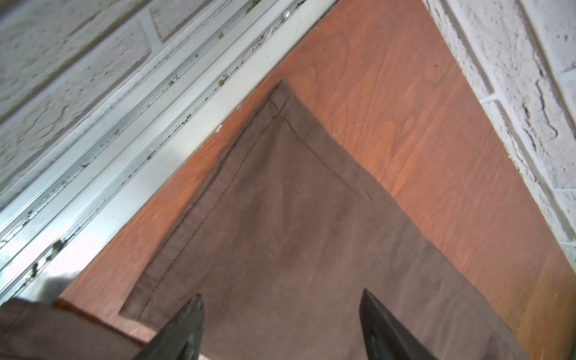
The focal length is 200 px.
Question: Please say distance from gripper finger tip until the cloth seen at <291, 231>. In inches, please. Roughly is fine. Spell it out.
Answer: four inches

